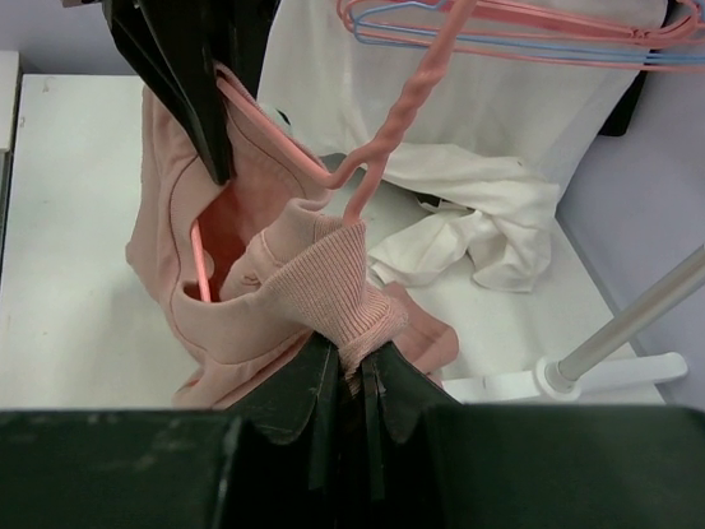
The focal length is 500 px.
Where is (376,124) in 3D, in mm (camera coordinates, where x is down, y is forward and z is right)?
(-165, 587, 29)

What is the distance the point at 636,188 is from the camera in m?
0.640

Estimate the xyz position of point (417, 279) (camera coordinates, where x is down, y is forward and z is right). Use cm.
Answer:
(1.8, 59.8, 7.7)

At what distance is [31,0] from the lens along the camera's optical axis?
0.617 metres

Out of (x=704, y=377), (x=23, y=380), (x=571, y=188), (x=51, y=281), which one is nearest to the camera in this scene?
(x=23, y=380)

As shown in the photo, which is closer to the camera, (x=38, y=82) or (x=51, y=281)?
(x=51, y=281)

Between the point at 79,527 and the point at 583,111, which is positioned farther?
the point at 583,111

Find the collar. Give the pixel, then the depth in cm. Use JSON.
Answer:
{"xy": [329, 279], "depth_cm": 11.9}

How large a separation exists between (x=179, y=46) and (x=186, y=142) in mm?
68

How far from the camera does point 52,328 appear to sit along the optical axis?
0.481m

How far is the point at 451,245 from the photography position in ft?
1.962

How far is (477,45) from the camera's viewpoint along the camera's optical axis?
0.497 meters

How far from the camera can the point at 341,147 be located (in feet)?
1.937

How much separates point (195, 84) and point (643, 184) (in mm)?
615

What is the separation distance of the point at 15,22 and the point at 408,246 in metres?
0.580

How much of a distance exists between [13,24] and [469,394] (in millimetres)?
725

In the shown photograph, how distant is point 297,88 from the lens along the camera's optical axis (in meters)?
0.559

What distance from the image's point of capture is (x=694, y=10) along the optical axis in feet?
1.634

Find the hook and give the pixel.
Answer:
[413,101]
